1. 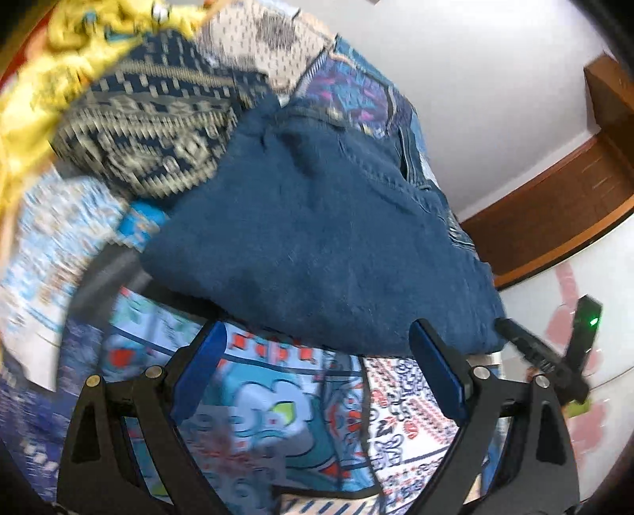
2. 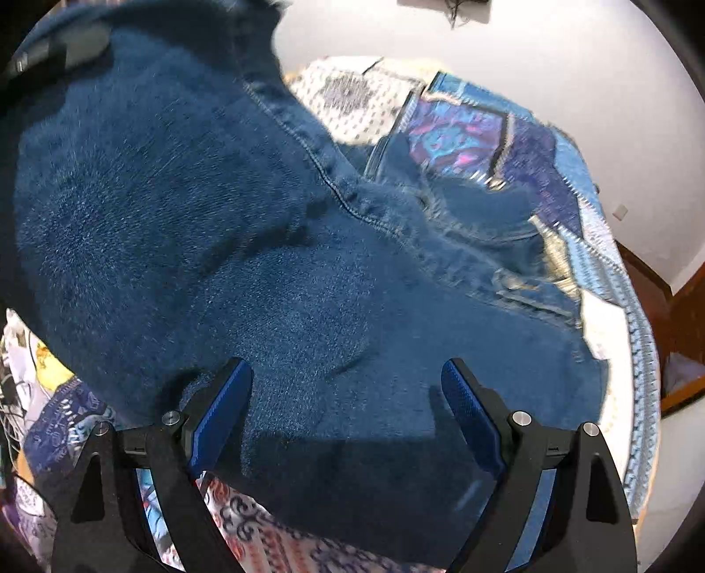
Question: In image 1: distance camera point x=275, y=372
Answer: 128 millimetres

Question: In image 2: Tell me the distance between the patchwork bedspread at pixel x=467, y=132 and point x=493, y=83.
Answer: 945 millimetres

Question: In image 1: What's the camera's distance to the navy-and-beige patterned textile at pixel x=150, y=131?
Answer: 148 millimetres

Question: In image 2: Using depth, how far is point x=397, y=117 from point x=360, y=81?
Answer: 110 millimetres

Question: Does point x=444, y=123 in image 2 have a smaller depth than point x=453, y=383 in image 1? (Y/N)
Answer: N

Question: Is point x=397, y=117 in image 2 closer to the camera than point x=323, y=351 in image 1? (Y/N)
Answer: N

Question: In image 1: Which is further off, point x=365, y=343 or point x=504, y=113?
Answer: point x=504, y=113

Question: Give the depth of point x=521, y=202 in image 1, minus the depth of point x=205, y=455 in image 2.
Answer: 1447 millimetres

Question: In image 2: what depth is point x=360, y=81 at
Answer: 416 millimetres

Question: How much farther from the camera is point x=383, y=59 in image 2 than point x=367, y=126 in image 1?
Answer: 85 millimetres

